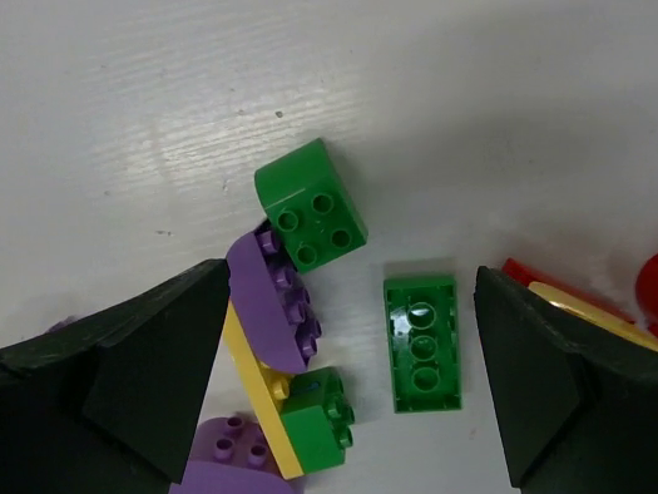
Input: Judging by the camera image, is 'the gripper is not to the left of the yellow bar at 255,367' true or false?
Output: True.
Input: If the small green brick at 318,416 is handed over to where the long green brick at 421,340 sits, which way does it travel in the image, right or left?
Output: Right.
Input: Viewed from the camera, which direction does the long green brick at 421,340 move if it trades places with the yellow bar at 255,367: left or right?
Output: Left.
